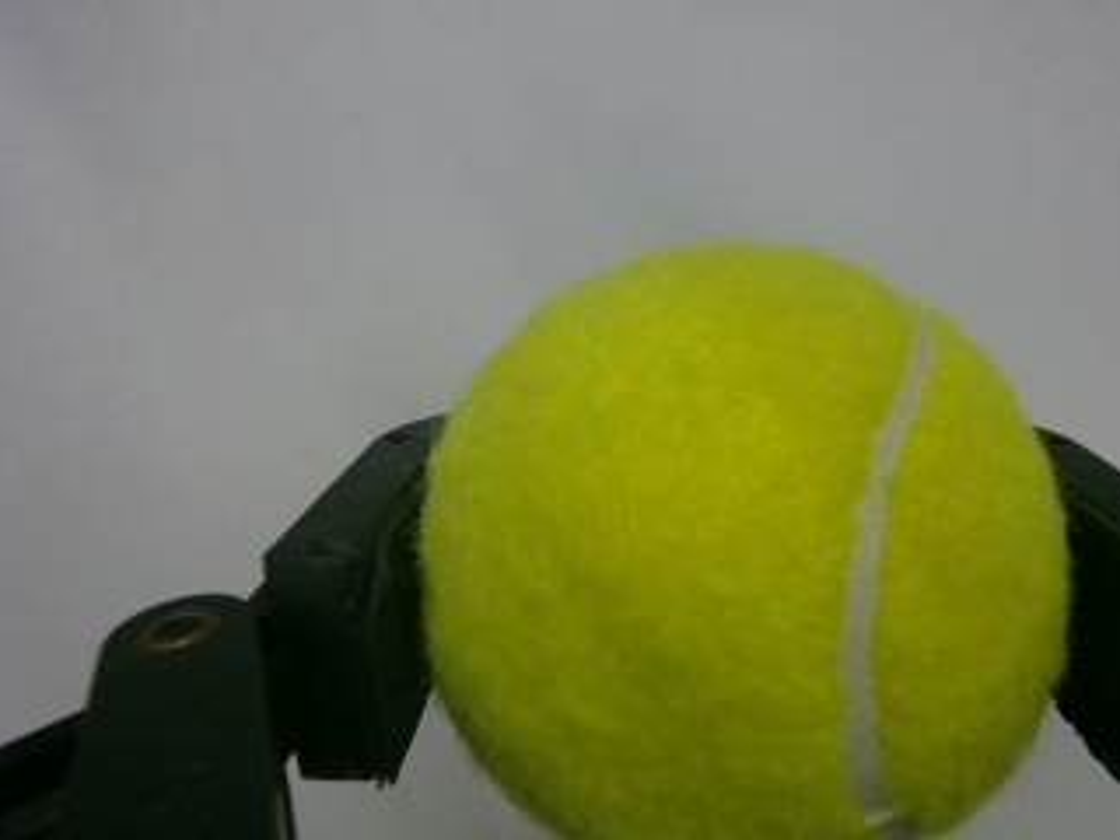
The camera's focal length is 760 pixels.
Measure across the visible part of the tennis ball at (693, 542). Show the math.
Actual span ≈ 5.6 cm
Opposite edges: (421, 542), (1062, 542)
Apparent span = 1062 - 421 = 641 px
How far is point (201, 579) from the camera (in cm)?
15.6
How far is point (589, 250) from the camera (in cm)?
18.7
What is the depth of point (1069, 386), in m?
0.18
